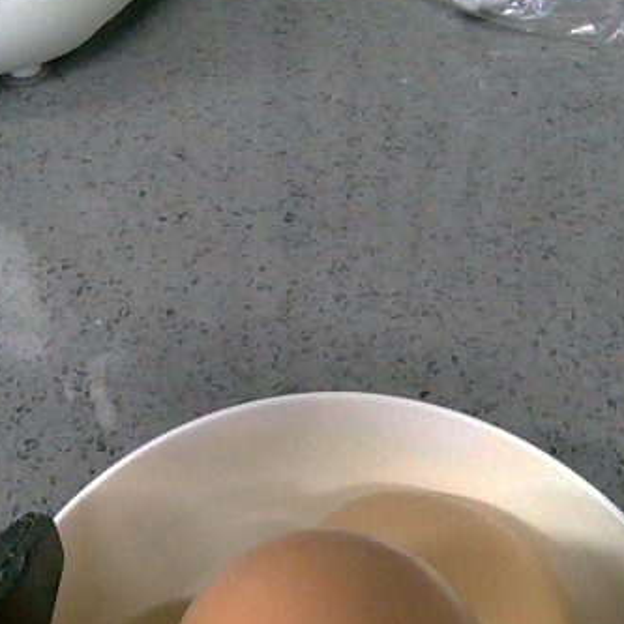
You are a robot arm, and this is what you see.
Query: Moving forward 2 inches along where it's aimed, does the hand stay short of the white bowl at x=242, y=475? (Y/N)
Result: N.
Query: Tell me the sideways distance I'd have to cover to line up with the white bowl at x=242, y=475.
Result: 0.7 inches left.
